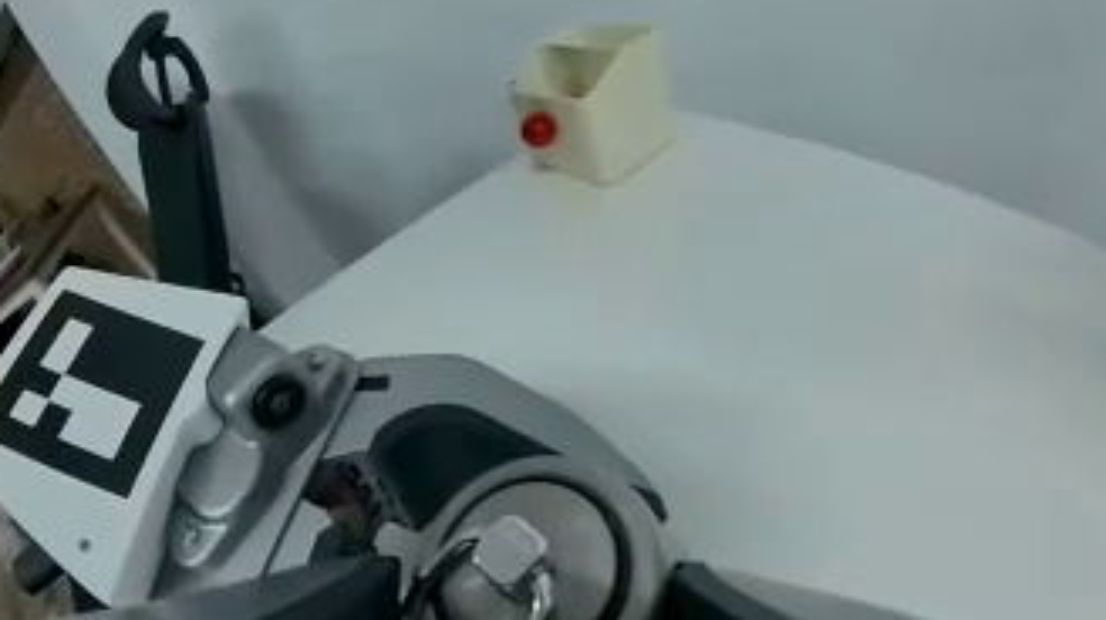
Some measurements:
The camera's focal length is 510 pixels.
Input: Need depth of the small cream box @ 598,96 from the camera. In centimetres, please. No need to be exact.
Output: 38 centimetres or so.
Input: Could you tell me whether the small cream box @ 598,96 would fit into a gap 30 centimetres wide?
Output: yes
